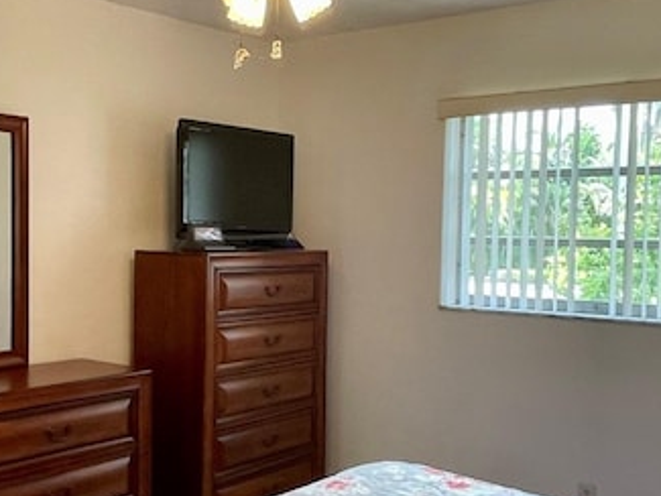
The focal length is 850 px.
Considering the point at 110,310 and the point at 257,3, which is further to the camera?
the point at 110,310

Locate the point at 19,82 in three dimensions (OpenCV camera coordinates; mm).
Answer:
(-1245, -664, 3334)

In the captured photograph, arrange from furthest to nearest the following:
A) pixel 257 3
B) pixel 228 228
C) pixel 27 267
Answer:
pixel 228 228
pixel 27 267
pixel 257 3

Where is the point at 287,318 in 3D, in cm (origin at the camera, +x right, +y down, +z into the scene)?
(-21, 34, 407)

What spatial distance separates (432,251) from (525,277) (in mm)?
452

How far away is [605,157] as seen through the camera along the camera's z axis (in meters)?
3.69

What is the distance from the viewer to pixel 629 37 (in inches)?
142

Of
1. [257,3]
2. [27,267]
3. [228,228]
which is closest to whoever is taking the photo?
[257,3]

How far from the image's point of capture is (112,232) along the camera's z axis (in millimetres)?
3747

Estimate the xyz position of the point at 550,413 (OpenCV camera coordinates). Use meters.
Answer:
(0.94, 0.72, 3.76)

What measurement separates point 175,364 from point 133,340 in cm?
28

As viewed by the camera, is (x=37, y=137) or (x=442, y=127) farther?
(x=442, y=127)

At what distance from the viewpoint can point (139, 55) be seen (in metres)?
3.85

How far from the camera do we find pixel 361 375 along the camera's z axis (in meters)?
4.31

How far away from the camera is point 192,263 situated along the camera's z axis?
3.62m

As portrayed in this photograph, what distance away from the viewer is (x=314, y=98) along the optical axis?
447 centimetres

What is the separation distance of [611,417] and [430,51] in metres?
1.82

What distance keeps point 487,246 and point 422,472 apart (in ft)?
4.95

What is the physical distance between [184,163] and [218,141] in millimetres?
242

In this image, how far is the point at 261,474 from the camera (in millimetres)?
3932

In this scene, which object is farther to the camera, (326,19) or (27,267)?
(326,19)

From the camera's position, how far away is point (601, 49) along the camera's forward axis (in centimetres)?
367

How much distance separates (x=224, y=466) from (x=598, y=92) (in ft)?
7.34
